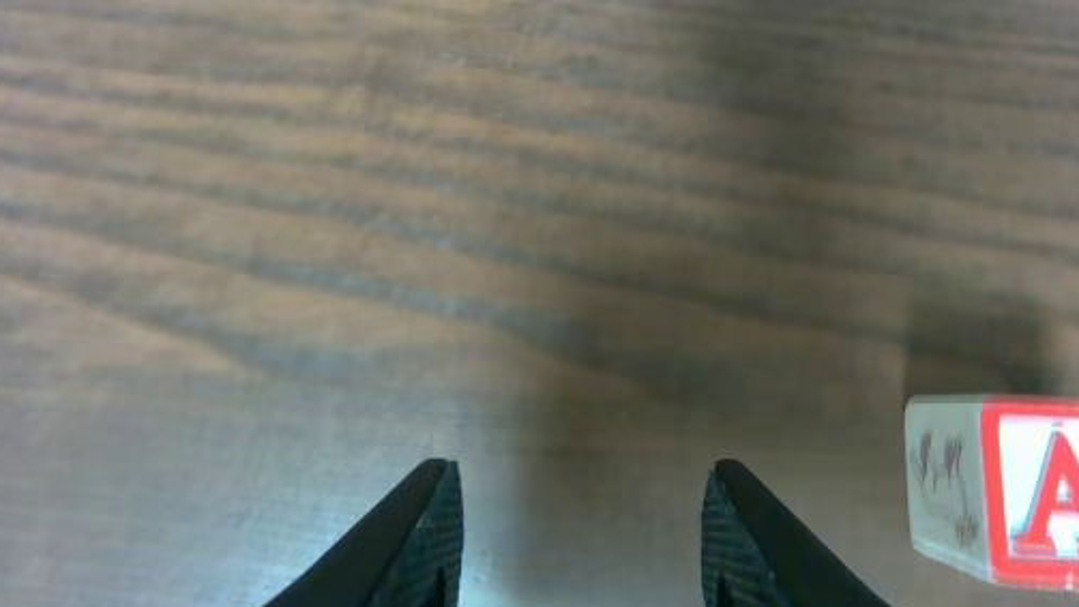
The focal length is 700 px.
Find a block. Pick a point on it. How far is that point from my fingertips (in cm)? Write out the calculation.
Where the fingertips would meet: pixel (568, 495), depth ≈ 9.5 cm
Block: pixel (1035, 498), depth ≈ 11.7 cm
Forward = object depth - fingertip depth = 11.7 - 9.5 = 2.2 cm
Right of the fingertips ≈ 7.9 cm
Down from the fingertips ≈ 0.9 cm
Distance = √(forward² + right² + down²) = √(2.2² + 7.9² + 0.9²) = 8.2 cm
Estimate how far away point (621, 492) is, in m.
0.146
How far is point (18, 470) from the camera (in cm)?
14.8
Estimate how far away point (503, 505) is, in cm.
14.6
